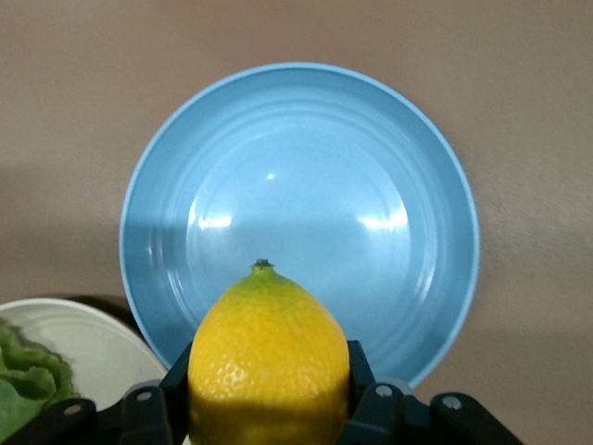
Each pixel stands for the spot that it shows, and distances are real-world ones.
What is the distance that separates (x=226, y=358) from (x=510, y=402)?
183 mm

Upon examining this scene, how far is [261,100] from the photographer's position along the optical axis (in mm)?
213

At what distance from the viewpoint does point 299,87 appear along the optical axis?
0.21 m

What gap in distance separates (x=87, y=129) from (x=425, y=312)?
0.809ft

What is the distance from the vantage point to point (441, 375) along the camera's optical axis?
21.0 cm

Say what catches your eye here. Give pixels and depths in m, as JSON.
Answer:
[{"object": "lemon", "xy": [269, 362], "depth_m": 0.106}]

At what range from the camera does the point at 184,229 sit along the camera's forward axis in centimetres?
22.5

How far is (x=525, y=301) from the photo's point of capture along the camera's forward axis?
203mm

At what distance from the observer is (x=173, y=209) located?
0.730 ft

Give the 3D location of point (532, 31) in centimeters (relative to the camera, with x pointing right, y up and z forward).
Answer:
(13.4, 11.0, 20.4)

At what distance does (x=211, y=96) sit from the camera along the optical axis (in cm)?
20.7

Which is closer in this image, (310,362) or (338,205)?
(310,362)

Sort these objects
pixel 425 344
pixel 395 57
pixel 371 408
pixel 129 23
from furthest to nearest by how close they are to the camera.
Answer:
pixel 129 23, pixel 395 57, pixel 425 344, pixel 371 408

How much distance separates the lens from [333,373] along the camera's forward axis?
11.3cm

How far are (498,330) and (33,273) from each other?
0.999 feet

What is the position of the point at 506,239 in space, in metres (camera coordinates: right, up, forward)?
(0.120, -0.009, 0.205)

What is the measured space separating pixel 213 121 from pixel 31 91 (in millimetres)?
144

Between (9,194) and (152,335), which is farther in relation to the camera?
(9,194)
